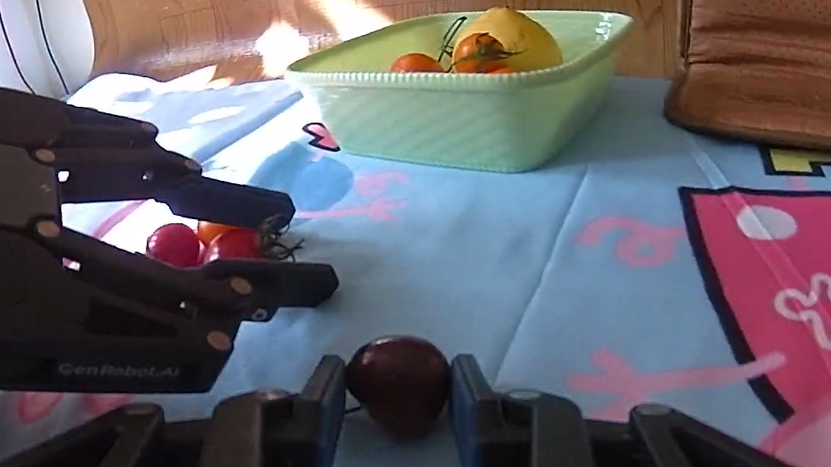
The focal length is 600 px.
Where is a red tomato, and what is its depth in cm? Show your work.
Location: (238, 241)
Edge pixels: (209, 246), (261, 242)
Size in pixels = √((261 − 209)² + (246 − 242)²) = 52 px
Physical size ≈ 2.1 cm
Distance from the camera = focal length × physical size / size in pixels = 600 × 2.1 / 52 = 24.2 cm
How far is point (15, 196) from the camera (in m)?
0.149
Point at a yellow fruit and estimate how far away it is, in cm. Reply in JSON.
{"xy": [521, 36], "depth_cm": 32.0}
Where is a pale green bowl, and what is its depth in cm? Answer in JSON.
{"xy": [486, 122], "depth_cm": 26.2}
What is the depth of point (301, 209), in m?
0.286
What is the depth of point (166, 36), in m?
0.627
